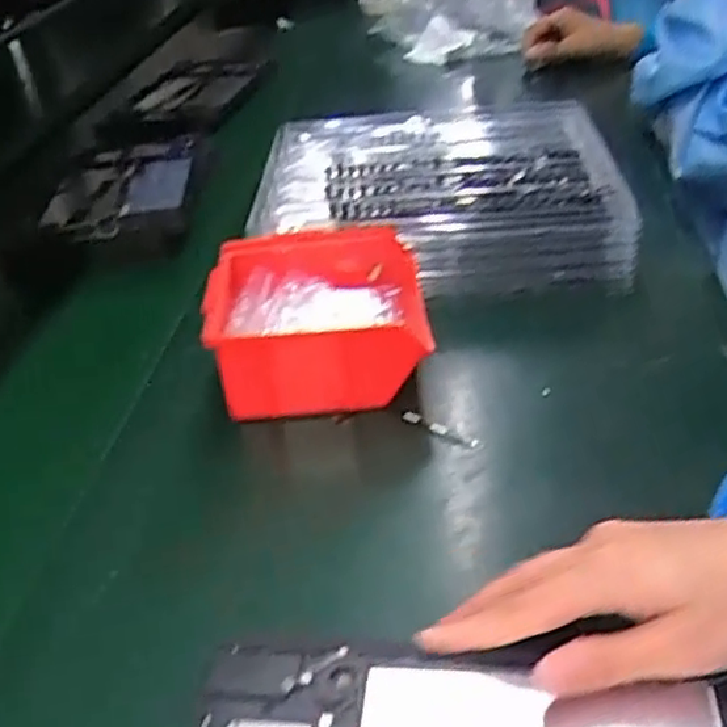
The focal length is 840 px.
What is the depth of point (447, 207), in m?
0.66
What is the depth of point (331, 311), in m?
0.51
